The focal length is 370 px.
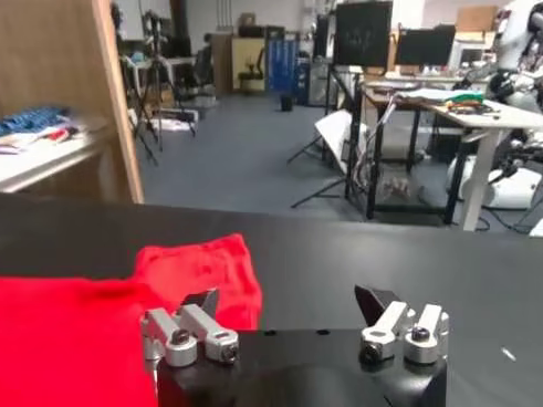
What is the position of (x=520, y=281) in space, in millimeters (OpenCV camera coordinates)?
(298, 93, 430)

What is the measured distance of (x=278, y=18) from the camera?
21.647ft

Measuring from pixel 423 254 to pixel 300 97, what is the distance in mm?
6159

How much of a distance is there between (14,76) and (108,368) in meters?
1.452

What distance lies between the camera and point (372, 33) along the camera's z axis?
6.205 ft

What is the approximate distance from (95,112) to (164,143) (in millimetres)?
2673

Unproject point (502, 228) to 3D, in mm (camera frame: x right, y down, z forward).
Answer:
(1409, 152, 2197)

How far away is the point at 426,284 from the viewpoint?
1.395ft

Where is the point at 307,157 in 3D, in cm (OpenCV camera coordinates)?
(35.6, -44.5, 355.9)

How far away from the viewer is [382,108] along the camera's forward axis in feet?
6.686

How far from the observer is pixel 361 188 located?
2.456m

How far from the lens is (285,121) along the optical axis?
16.455 feet

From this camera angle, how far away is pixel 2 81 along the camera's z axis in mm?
1344

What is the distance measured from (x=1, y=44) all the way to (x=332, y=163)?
8.549ft

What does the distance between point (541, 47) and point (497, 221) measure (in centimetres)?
108.5

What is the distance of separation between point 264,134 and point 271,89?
2.904 metres

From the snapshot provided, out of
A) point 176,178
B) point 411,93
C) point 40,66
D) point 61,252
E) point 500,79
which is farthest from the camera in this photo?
point 176,178

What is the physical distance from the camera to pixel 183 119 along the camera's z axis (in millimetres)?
4903

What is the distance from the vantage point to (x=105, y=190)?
125.9cm

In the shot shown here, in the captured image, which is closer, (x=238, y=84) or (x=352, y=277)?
(x=352, y=277)

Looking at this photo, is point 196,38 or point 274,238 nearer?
point 274,238

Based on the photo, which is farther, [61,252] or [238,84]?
[238,84]

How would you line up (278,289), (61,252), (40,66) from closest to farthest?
(278,289)
(61,252)
(40,66)
